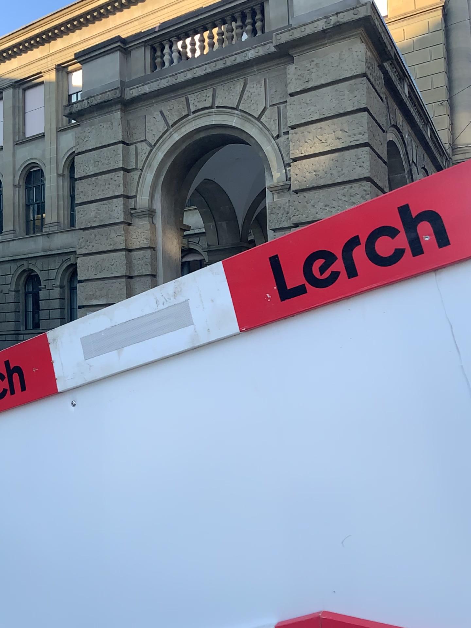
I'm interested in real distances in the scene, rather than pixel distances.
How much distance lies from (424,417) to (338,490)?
0.66ft

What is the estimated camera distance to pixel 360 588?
0.88 meters

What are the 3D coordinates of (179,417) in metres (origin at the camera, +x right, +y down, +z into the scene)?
(-0.11, 0.23, 1.08)

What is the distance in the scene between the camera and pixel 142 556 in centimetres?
111

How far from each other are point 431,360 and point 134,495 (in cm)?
68

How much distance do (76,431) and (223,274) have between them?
0.53 m

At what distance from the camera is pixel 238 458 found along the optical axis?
3.31 ft

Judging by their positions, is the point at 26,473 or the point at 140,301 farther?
the point at 26,473

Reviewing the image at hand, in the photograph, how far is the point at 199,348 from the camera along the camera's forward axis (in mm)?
1068

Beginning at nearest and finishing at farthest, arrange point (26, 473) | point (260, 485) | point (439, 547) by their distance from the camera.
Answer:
point (439, 547) → point (260, 485) → point (26, 473)

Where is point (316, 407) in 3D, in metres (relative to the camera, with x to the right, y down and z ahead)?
(0.15, 0.18, 0.94)

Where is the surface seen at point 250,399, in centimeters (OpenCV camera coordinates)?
(3, 18, 100)

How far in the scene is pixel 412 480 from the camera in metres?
0.85

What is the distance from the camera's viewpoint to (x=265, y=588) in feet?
3.18

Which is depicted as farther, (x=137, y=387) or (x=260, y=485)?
(x=137, y=387)

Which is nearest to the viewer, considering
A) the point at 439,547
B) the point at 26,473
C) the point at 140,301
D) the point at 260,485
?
the point at 439,547

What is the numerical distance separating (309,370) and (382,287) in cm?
20

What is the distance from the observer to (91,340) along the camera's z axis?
116cm

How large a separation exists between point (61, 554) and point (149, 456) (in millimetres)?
369

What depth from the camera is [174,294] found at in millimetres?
1069

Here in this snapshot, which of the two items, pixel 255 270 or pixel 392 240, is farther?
pixel 255 270

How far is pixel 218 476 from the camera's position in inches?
40.5

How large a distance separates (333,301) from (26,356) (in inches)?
30.8
